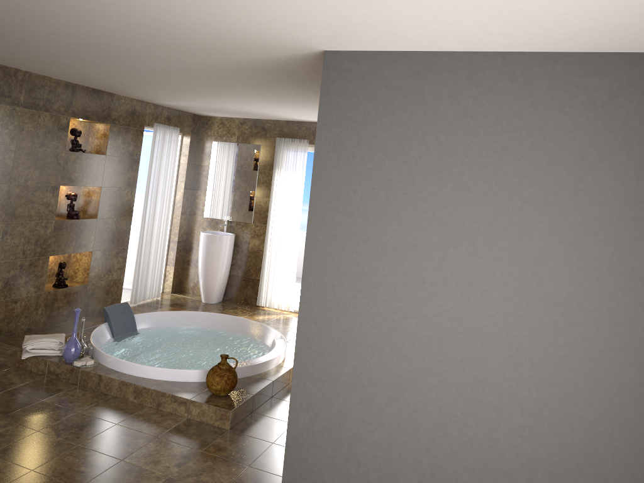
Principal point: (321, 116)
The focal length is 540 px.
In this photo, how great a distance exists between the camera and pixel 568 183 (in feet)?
8.61

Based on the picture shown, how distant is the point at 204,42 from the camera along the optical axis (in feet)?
10.7

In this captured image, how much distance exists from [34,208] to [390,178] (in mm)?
4012

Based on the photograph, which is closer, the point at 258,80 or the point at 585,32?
the point at 585,32

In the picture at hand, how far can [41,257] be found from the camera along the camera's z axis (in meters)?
5.43

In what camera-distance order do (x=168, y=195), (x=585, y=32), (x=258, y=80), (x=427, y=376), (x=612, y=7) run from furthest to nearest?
(x=168, y=195) > (x=258, y=80) > (x=427, y=376) > (x=585, y=32) > (x=612, y=7)

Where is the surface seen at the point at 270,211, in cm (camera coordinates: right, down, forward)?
(-70, 127, 728)

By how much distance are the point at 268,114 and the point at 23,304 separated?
3.32 m

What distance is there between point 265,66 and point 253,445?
2505 millimetres

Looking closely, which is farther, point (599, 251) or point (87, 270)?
point (87, 270)

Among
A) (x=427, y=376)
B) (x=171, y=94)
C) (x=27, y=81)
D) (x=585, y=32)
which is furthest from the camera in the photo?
(x=171, y=94)

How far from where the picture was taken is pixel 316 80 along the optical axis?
4163 mm

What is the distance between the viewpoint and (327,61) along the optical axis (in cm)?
316

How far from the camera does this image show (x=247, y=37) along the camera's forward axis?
304 cm

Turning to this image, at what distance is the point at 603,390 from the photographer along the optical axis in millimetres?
2454

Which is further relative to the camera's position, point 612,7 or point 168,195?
point 168,195

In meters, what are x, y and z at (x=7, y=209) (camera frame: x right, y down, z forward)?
(-2.92, 0.86, 5.05)

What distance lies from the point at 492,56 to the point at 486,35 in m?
0.30

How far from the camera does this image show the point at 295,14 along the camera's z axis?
2.53 m

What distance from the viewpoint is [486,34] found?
100 inches

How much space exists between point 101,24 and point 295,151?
14.5 ft

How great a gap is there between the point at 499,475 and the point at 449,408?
0.34 meters

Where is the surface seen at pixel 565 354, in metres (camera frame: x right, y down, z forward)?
(1.13, 1.11, 2.53)
